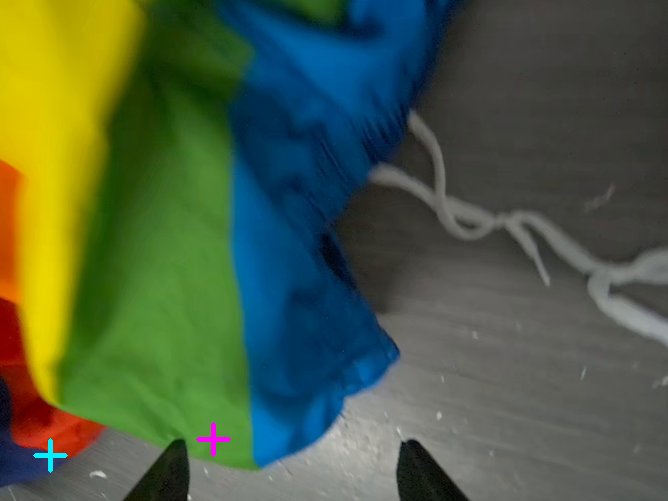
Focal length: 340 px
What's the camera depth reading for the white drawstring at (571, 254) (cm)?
About 14.3 cm.

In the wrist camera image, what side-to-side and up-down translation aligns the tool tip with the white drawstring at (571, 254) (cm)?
Shift it 11.3 cm to the right and 2.5 cm up.

